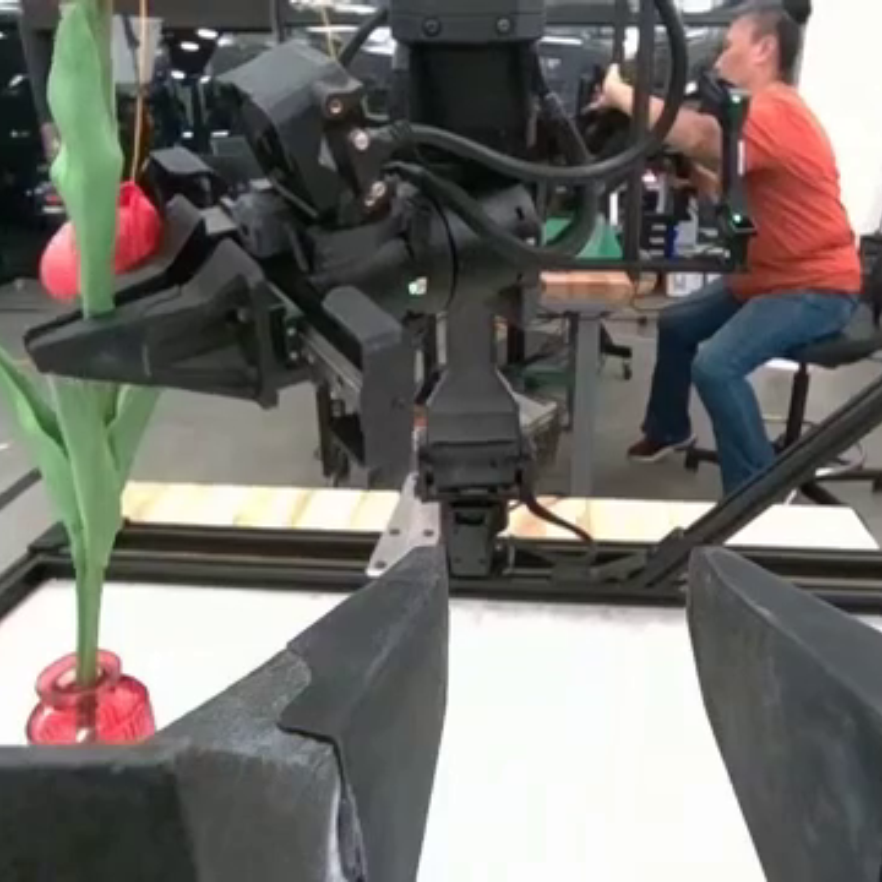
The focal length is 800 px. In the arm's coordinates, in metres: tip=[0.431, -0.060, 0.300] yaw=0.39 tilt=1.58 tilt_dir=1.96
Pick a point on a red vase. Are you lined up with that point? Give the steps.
Red vase: at (99, 714)
Going straight down, the gripper lands: below the picture
Gap right in the picture ≈ -0.183 m
Gap up in the picture ≈ 0.192 m
Picture right, in the arm's axes = (cos(yaw), sin(yaw)) = (cos(0.39), sin(0.39)) = (0.925, 0.380)
Picture up, in the arm's axes = (-sin(yaw), cos(yaw)) = (-0.380, 0.925)
Move = gap right · picture right + gap up · picture up = -0.183 · (0.925, 0.380) + 0.192 · (-0.380, 0.925) = (-0.242, 0.108) m
Target = tip + move = (0.431, -0.060) + (-0.242, 0.108) = (0.189, 0.048) m
Length of the move = √((-0.242)² + 0.108²) = 0.265 m
Lined up (within 0.02 m)? 0.265 ≥ 0.02, so no
